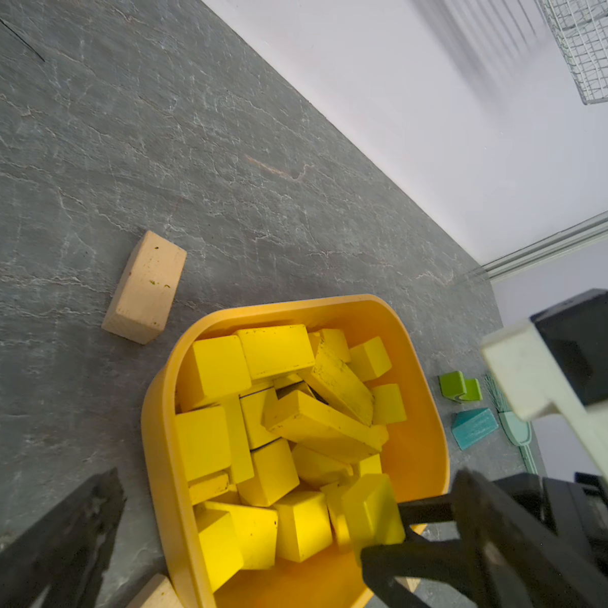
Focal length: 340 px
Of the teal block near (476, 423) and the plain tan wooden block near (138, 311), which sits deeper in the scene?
It would be the teal block.
